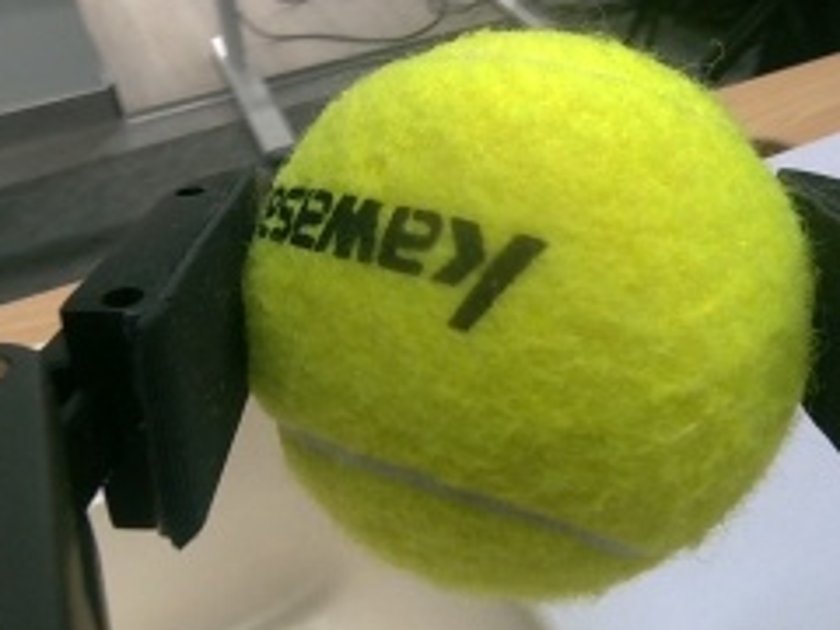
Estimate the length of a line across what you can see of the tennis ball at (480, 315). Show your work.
Physical span ~ 6.8 cm
Edge pixels: (250, 315), (810, 315)
Span in the image = 810 - 250 = 560 px
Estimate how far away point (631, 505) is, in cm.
8.0
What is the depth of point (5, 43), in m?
1.395
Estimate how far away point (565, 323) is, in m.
0.077
